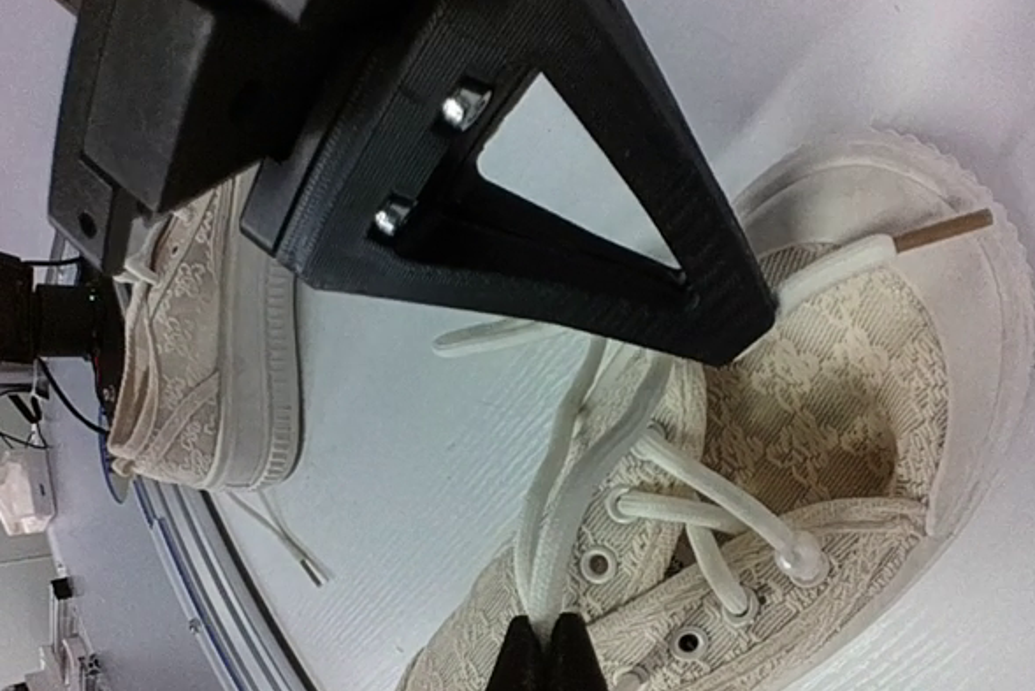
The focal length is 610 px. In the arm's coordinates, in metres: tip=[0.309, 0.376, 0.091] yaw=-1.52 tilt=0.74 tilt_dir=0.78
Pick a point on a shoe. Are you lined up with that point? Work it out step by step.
Shoe: at (861, 424)
Where the gripper would land if it went straight down: (649, 569)
Error right in the image ≈ 0.045 m
Error up in the image ≈ 0.032 m
Image right, in the arm's axes = (cos(yaw), sin(yaw)) = (cos(-1.52), sin(-1.52)) = (0.051, -0.999)
Image up, in the arm's axes = (-sin(yaw), cos(yaw)) = (0.999, 0.051)
Move = error right × image right + error up × image up = 0.045 × (0.051, -0.999) + 0.032 × (0.999, 0.051) = (0.034, -0.043) m
Target = tip + move = (0.309, 0.376) + (0.034, -0.043) = (0.343, 0.333) m
Length of the move = √(0.034² + (-0.043)²) = 0.055 m
Lined up (within 0.02 m)? 0.055 ≥ 0.02, so no
